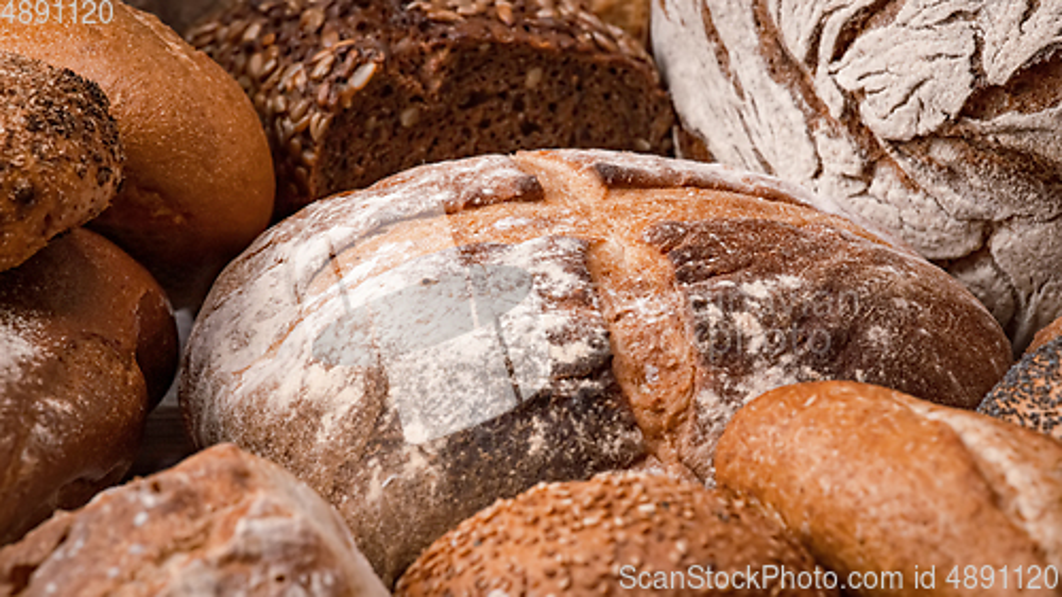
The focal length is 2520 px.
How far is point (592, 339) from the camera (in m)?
0.734
